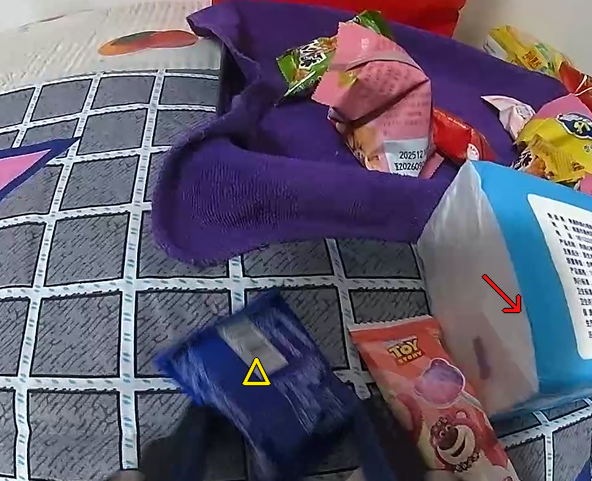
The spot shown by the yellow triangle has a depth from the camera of 113 mm.
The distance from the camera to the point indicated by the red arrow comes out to 98 mm.
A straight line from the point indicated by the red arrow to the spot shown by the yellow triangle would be 85 mm long.
